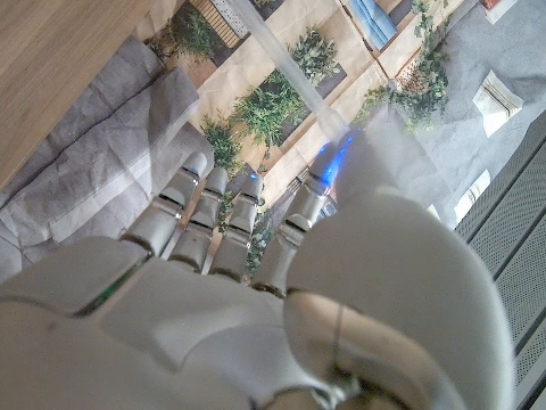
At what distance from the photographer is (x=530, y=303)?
1.152 meters

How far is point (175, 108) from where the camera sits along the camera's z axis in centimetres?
47.9

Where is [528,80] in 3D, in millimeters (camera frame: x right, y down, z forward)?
(656, -298, 751)

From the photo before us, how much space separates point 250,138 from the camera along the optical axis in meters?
0.525

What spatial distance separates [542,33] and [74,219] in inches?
47.02

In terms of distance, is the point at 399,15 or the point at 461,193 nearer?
the point at 399,15

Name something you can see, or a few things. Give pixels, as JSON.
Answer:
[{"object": "pipette", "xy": [288, 71]}]

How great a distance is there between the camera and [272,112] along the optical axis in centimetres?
53.8

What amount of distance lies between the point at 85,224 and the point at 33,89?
227mm

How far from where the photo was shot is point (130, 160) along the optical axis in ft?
1.587

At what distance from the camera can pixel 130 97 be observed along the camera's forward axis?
47.2 cm

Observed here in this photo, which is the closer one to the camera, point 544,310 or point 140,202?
point 140,202

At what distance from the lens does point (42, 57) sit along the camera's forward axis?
0.310 m

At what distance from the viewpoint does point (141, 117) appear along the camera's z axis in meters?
0.487

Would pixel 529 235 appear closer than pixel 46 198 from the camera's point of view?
No

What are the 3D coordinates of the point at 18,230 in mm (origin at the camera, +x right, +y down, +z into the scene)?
(-485, 45, 427)

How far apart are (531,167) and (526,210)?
277 mm

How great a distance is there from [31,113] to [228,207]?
0.351m
